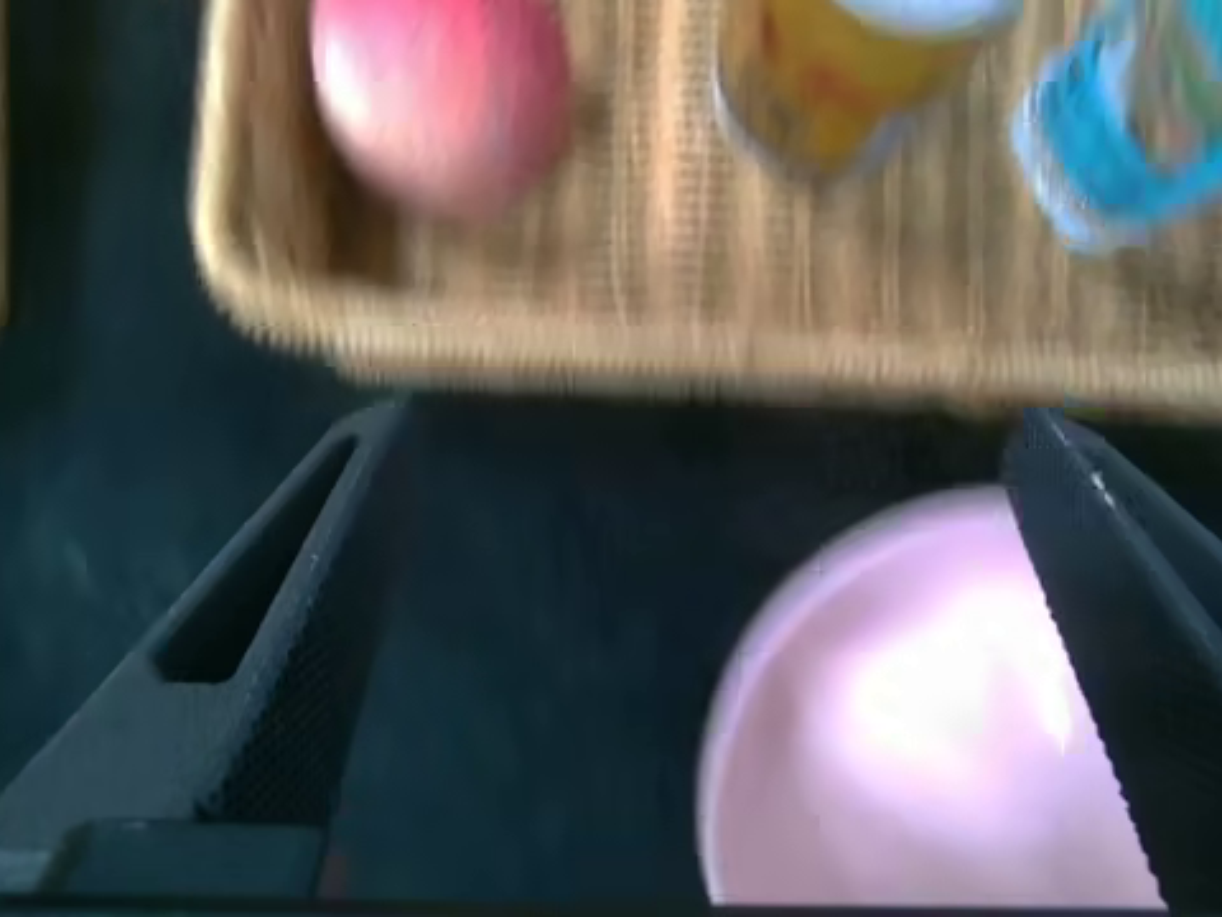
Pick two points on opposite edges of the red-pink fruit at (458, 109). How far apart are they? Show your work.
Physical size ≈ 6.6 cm
Endpoints: (322, 109), (571, 109)
Size in the image = 571 − 322 = 249 px
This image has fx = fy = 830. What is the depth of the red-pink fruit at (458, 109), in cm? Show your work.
Depth = focal length × physical size / size in the image = 830 × 6.6 / 249 = 22.0 cm
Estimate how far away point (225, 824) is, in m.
0.068
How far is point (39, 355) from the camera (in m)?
0.257
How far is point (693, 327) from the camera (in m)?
0.262
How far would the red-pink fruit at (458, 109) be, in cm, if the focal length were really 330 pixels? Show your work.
Depth = focal length × physical size / size in the image = 330 × 6.6 / 249 = 8.7 cm
